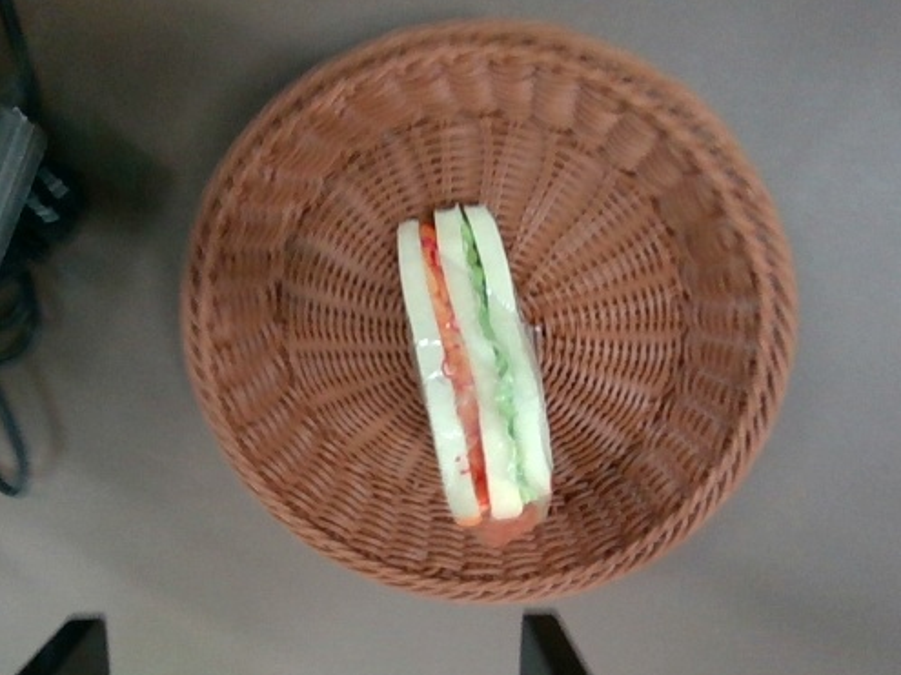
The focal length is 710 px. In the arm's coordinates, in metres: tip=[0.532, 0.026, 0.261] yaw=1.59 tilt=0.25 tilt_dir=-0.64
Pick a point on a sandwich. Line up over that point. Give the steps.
Sandwich: at (477, 366)
Where the gripper would land: (440, 373)
Gap right in the picture ≈ 0.017 m
Gap up in the picture ≈ 0.005 m
Picture right, in the arm's axes = (cos(yaw), sin(yaw)) = (cos(1.59), sin(1.59)) = (-0.019, 1.000)
Picture up, in the arm's axes = (-sin(yaw), cos(yaw)) = (-1.000, -0.019)
Move = gap right × picture right + gap up × picture up = 0.017 × (-0.019, 1.000) + 0.005 × (-1.000, -0.019) = (-0.005, 0.017) m
Target = tip + move = (0.532, 0.026) + (-0.005, 0.017) = (0.527, 0.043) m
Length of the move = √((-0.005)² + 0.017²) = 0.018 m
Lined up before moving (within 0.02 m)? 0.018 < 0.02, so yes
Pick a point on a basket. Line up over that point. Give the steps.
Basket: at (681, 221)
Where the gripper would land: (440, 373)
Gap right in the picture ≈ 0.110 m
Gap up in the picture ≈ 0.062 m
Picture right, in the arm's axes = (cos(yaw), sin(yaw)) = (cos(1.59), sin(1.59)) = (-0.019, 1.000)
Picture up, in the arm's axes = (-sin(yaw), cos(yaw)) = (-1.000, -0.019)
Move = gap right × picture right + gap up × picture up = 0.110 × (-0.019, 1.000) + 0.062 × (-1.000, -0.019) = (-0.064, 0.109) m
Target = tip + move = (0.532, 0.026) + (-0.064, 0.109) = (0.468, 0.135) m
Length of the move = √((-0.064)² + 0.109²) = 0.126 m
Lined up before moving (within 0.02 m)? 0.126 ≥ 0.02, so no
